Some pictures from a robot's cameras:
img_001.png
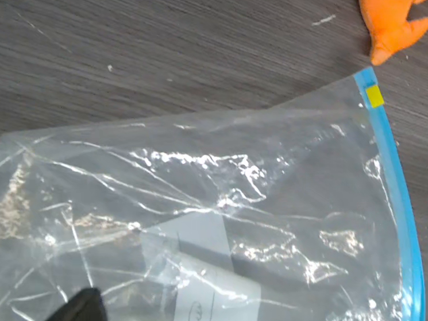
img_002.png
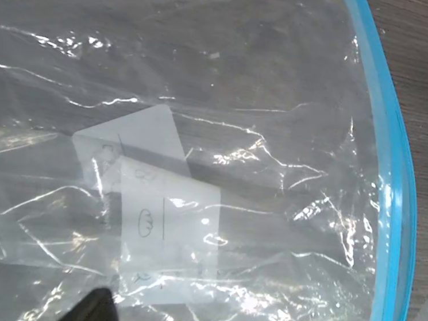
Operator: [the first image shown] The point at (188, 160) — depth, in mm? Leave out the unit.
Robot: 265
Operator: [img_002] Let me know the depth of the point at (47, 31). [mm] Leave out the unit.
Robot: 215
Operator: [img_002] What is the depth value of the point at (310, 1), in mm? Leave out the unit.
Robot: 234
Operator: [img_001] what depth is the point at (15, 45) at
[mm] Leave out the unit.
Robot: 242
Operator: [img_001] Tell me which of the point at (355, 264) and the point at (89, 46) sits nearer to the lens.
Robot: point at (89, 46)
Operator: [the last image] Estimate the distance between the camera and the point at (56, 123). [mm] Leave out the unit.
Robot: 221
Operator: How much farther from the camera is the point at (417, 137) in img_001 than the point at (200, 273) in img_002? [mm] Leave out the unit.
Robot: 60
